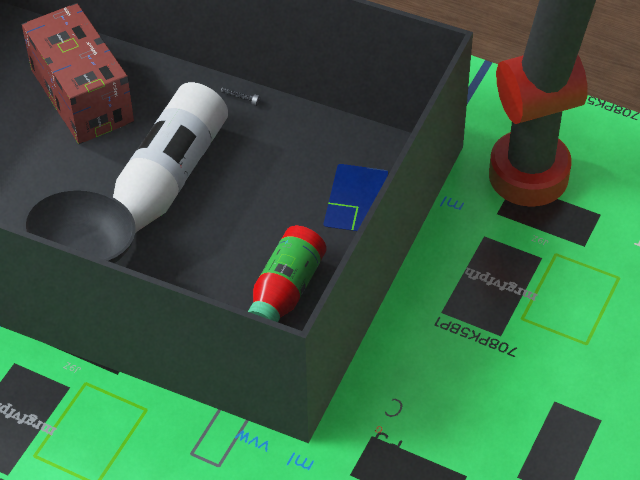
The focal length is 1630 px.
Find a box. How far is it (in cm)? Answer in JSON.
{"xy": [78, 73], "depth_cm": 170.9}
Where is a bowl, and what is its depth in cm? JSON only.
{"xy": [83, 222], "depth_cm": 161.2}
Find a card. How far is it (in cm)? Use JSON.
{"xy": [352, 195], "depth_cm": 169.5}
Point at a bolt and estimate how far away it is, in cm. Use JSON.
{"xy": [247, 97], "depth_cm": 177.4}
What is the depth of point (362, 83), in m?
1.724
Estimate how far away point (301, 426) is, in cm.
149.7
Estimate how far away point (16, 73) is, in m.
1.810
